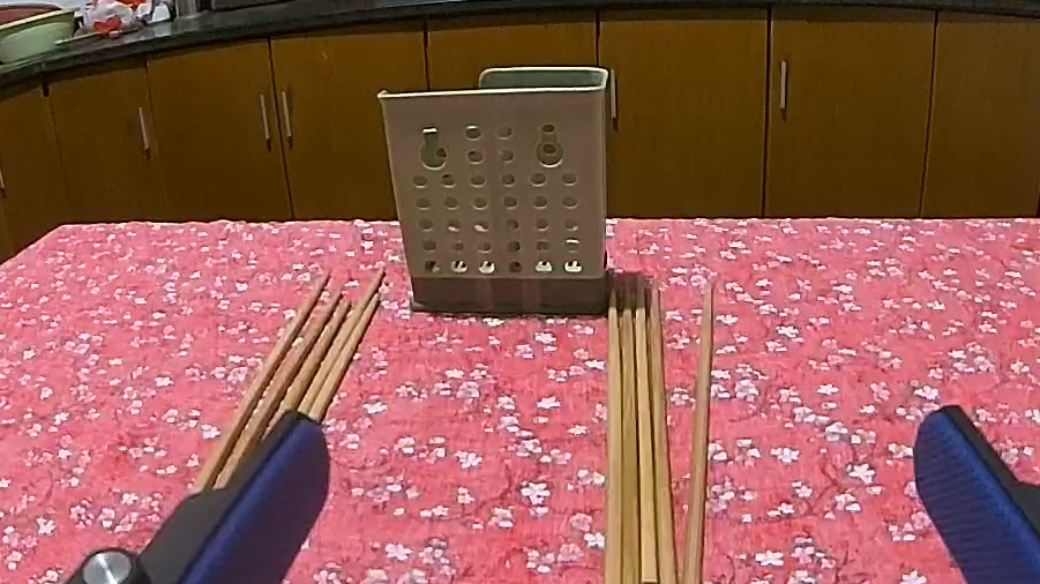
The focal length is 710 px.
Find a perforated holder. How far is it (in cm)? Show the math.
Position in the image: (495, 170)
Edges: (395, 191), (605, 191)
Apparent size = 605 - 395 = 210 px
Actual size: about 12.9 cm
Distance from the camera = focal length * actual size / apparent size = 710 * 12.9 / 210 = 43.6 cm
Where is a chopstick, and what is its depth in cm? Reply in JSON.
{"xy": [270, 367], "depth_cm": 37.1}
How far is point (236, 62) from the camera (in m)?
1.459
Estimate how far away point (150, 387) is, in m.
0.348
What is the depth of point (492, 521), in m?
0.276
